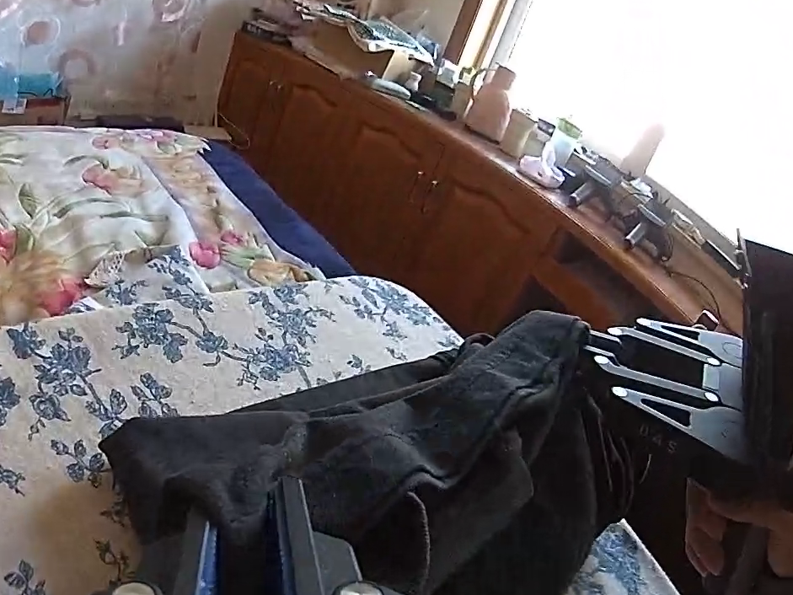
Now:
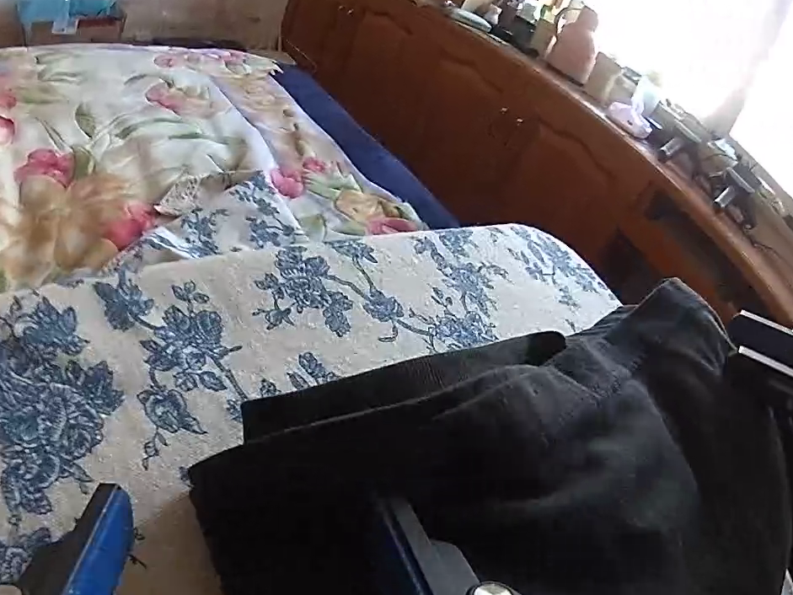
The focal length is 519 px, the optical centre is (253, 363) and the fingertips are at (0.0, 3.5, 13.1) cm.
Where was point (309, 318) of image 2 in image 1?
[152, 351]
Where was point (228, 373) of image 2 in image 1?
[90, 386]
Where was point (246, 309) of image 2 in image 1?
[107, 346]
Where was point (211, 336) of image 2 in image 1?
[81, 363]
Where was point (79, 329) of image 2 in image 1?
out of view
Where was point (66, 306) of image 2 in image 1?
out of view
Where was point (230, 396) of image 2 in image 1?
[89, 399]
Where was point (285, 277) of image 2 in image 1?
[138, 324]
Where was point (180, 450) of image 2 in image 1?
[54, 432]
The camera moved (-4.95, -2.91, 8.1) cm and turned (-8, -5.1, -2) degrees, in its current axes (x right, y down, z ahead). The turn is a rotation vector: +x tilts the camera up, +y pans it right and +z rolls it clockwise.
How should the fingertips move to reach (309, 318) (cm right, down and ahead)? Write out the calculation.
In image 1: (152, 351)
Lens distortion: small
With the camera's turn undone = (152, 351) rotated by (8, 5.1, 2) degrees = (200, 276)
Parallax in x = 200 - 309 = -109 px
Pixels from centre = 200 - 253 = -53 px
Depth = (focal length × move right - pixels from centre × move ahead) / parallax = (519 × (-4.95) - (-53) × 8.1) / (-109) = (-2569.05 - (-429.3)) / (-109) = -2139.75 / (-109) = 19.6 cm
Right of the camera = (x - centre x) × depth / focal length = (309 - 253) × 19.6 / 519 = 2.1 cm
Down from the camera = (y - centre y) × depth / focal length = (318 - 363) × 19.6 / 519 = -1.7 cm
From the fingertips = (right, down, depth) - fingertips = (2.1, -1.7, 19.6) - (0.0, 3.5, 13.1) = (2.1, -5.2, 6.5) cm
Is that point where the fingertips would close? no
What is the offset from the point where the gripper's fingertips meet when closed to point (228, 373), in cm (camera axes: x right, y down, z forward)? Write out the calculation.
In image 1: (90, 386)
Lens distortion: too large to triangulate
Estimated depth ≈ 16.9 cm
Right of the camera = (x - centre x) × depth / focal length = (228 - 253) × 16.9 / 519 = -0.8 cm
Down from the camera = (y - centre y) × depth / focal length = (373 - 363) × 16.9 / 519 = 0.3 cm
From the fingertips = (right, down, depth) - fingertips = (-0.8, 0.3, 16.9) - (0.0, 3.5, 13.1) = (-0.8, -3.2, 3.8) cm
Is that point where the fingertips would close? no
